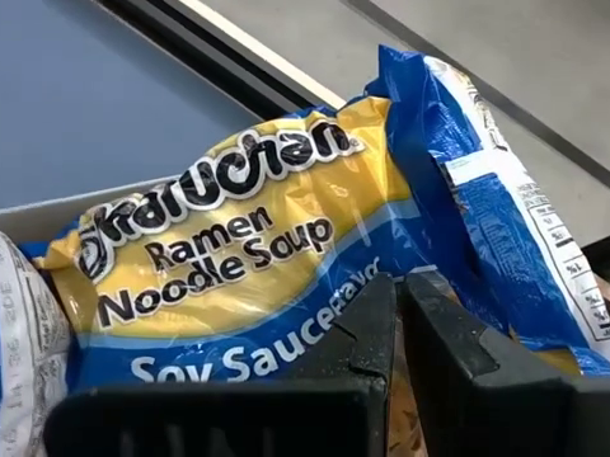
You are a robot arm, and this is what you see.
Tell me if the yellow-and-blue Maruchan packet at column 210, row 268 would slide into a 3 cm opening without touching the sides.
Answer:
No
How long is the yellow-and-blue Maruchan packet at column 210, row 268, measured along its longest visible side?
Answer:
It's about 9.8 cm long.
